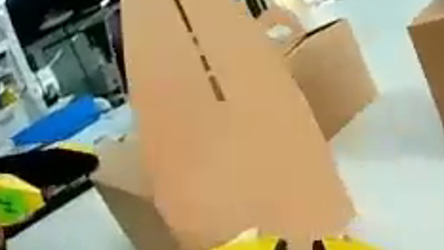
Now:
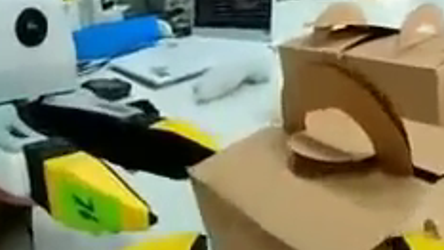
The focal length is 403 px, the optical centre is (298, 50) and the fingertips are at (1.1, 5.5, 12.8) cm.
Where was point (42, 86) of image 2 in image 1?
out of view
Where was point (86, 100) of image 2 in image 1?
[6, 150]
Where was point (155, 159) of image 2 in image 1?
[63, 175]
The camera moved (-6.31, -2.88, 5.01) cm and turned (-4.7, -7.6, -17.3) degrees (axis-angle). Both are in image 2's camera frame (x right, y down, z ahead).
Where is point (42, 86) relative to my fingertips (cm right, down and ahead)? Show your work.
Match in image 1: out of view, so can't triangulate
Estimated depth ~ 20.4 cm
Right of the camera ~ -15.2 cm
Down from the camera ~ 2.2 cm
From the fingertips = (right, down, depth) - fingertips = (-15.2, 2.2, 20.4) - (1.1, 5.5, 12.8) = (-16.3, -3.3, 7.6) cm
Would closing now pinch that exact spot? no
